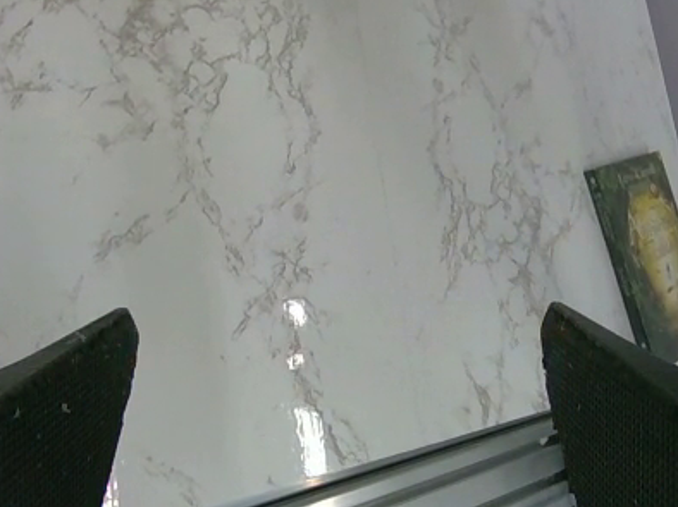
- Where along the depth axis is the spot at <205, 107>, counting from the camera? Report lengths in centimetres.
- 42.0 cm, roughly.
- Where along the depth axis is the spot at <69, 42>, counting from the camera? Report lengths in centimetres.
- 37.3 cm, roughly.
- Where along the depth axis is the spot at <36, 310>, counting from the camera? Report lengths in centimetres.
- 33.8 cm, roughly.
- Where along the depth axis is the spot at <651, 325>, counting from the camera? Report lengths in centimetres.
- 67.9 cm, roughly.
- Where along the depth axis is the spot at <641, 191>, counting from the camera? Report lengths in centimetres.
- 71.5 cm, roughly.
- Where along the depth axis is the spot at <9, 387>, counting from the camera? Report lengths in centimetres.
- 10.0 cm, roughly.
